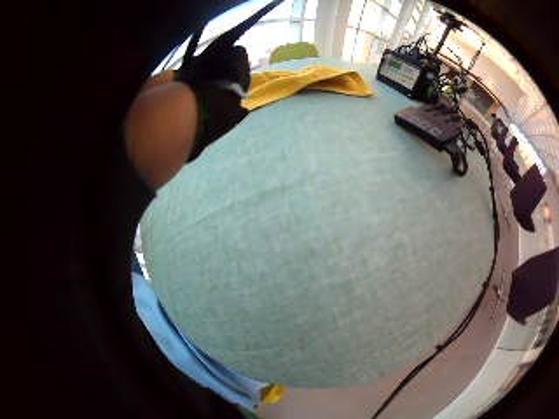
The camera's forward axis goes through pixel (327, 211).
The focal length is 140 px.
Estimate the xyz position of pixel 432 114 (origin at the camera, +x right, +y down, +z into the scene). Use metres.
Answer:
(0.163, -0.151, 0.148)

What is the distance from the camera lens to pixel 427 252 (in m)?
0.107

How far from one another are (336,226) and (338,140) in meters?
0.099

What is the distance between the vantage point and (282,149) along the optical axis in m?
0.143

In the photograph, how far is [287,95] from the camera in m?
0.192

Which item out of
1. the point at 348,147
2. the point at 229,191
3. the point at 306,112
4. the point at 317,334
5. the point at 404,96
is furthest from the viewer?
the point at 404,96

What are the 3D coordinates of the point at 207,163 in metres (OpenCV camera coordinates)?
(-0.160, -0.064, 0.138)

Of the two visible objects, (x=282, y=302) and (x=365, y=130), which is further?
(x=365, y=130)

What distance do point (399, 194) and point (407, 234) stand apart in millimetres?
40

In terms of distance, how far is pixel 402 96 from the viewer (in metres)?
0.233

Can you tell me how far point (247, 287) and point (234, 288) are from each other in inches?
0.52

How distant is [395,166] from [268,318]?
18.9cm

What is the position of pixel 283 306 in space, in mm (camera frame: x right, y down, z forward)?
(-34, 74, 91)

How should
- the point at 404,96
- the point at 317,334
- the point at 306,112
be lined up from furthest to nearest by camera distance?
the point at 404,96, the point at 306,112, the point at 317,334

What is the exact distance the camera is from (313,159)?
13.8 cm

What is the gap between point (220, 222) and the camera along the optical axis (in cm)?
11.1

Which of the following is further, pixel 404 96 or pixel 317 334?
pixel 404 96

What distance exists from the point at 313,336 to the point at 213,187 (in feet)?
0.569

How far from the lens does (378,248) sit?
4.27 inches

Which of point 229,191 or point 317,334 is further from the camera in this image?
point 229,191

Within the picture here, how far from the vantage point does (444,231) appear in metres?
0.114

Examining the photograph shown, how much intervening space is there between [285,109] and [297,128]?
0.064 meters

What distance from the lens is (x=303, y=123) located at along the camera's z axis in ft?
0.533
